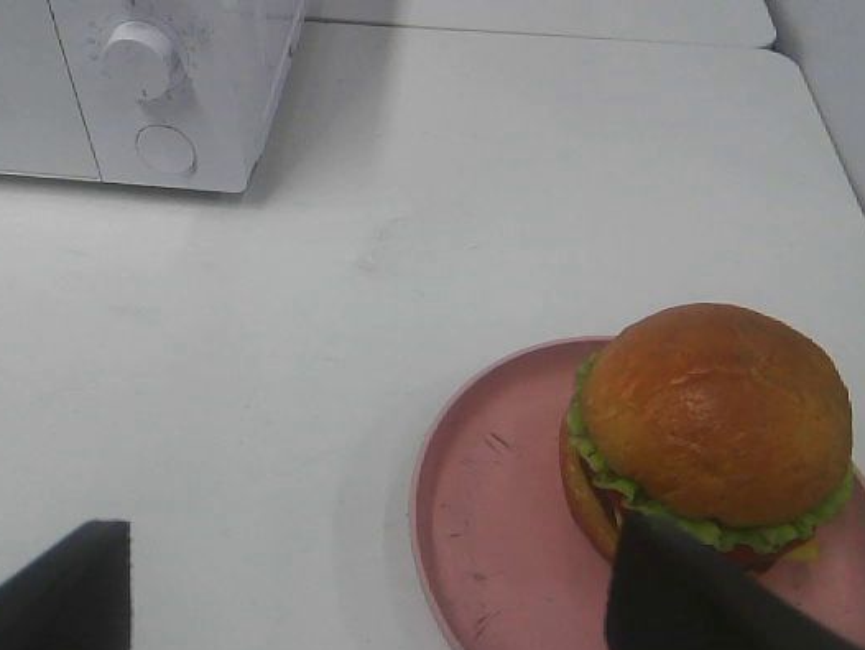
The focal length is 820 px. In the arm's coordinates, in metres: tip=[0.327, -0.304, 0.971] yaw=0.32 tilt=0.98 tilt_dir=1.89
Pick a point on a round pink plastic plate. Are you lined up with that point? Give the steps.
Round pink plastic plate: at (492, 543)
Going straight down, the gripper lands: below the picture
Gap right in the picture: about 0.064 m
Gap up in the picture: about 0.106 m
Picture right, in the arm's axes = (cos(yaw), sin(yaw)) = (cos(0.32), sin(0.32)) = (0.949, 0.315)
Picture up, in the arm's axes = (-sin(yaw), cos(yaw)) = (-0.315, 0.949)
Move = gap right * picture right + gap up * picture up = 0.064 * (0.949, 0.315) + 0.106 * (-0.315, 0.949) = (0.027, 0.121) m
Goal = tip + move = (0.327, -0.304) + (0.027, 0.121) = (0.354, -0.183) m
Distance to move = sqrt(0.027^2 + 0.121^2) = 0.124 m
Lined up (within 0.02 m)? 0.124 >= 0.02, so no
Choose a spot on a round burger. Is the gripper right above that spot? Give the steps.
Round burger: at (712, 431)
Going straight down, the gripper lands: below the picture
Gap right in the picture: about 0.129 m
Gap up in the picture: about 0.108 m
Picture right, in the arm's axes = (cos(yaw), sin(yaw)) = (cos(0.32), sin(0.32)) = (0.949, 0.315)
Picture up, in the arm's axes = (-sin(yaw), cos(yaw)) = (-0.315, 0.949)
Move = gap right * picture right + gap up * picture up = 0.129 * (0.949, 0.315) + 0.108 * (-0.315, 0.949) = (0.088, 0.143) m
Goal = tip + move = (0.327, -0.304) + (0.088, 0.143) = (0.415, -0.161) m
Distance to move = sqrt(0.088^2 + 0.143^2) = 0.168 m
Lined up (within 0.02 m)? 0.168 >= 0.02, so no
